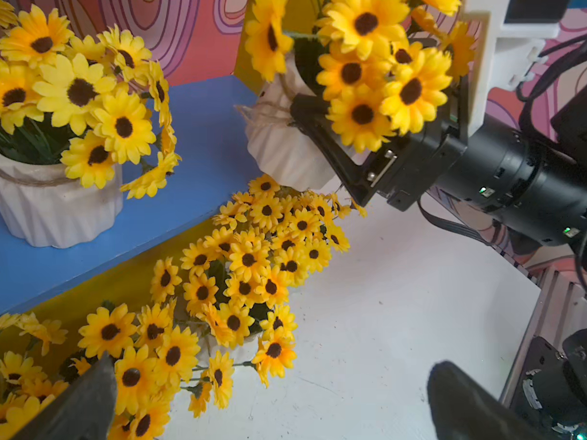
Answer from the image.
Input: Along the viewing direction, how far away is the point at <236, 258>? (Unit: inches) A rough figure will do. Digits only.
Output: 11
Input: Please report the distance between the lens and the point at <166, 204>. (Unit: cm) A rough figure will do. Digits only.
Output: 31
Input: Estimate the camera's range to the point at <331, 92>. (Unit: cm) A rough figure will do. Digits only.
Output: 16
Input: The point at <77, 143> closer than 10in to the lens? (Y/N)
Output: Y
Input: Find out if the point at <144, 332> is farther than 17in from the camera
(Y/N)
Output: N
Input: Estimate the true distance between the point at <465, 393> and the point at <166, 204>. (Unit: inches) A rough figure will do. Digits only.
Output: 11
